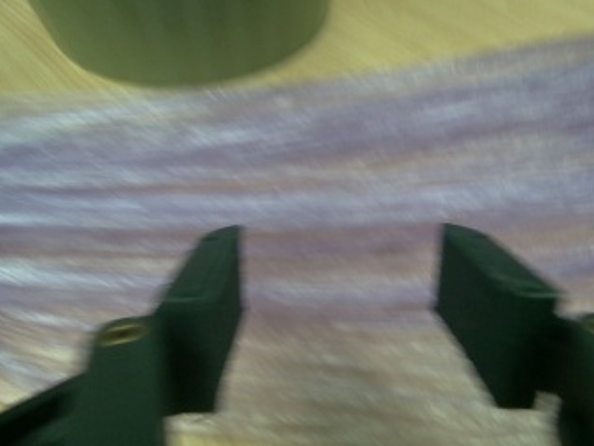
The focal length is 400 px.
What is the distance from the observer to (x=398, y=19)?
0.239 meters

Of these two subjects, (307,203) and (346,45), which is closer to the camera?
(307,203)

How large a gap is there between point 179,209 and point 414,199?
0.095 meters

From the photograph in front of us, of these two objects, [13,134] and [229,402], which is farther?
[13,134]

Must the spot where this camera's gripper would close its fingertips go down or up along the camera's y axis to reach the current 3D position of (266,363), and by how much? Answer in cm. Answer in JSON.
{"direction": "down", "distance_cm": 3.8}

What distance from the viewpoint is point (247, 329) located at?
0.441ft

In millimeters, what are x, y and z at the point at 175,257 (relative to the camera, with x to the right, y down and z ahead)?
(-44, 13, 149)

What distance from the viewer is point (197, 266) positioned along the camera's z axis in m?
0.078

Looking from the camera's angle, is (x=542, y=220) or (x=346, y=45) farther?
(x=346, y=45)

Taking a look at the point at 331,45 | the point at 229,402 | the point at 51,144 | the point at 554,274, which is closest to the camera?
the point at 229,402

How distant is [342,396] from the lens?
0.123 meters

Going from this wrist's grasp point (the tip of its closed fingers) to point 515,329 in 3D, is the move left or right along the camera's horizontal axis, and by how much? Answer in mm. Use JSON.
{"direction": "right", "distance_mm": 27}

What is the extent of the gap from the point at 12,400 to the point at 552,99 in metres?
0.257

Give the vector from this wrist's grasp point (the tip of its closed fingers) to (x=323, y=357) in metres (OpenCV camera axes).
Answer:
(-0.002, 0.037, 0.018)

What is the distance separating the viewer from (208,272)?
2.99 inches

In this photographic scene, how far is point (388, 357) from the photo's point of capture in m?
0.130

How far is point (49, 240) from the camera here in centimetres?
15.2

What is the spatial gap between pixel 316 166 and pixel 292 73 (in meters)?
0.065

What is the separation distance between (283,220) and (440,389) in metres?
0.081

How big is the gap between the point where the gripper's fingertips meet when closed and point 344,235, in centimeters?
4.4

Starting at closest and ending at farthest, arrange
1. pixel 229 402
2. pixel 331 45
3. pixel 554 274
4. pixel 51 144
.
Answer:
pixel 229 402 < pixel 554 274 < pixel 51 144 < pixel 331 45

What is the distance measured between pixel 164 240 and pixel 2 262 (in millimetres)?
57

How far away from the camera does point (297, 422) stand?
11.9cm

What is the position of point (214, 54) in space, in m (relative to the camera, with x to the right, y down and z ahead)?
(-0.039, -0.079, 0.191)

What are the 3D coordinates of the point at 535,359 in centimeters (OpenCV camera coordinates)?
(4.2, 2.4, 7.0)

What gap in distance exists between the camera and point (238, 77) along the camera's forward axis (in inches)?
8.06
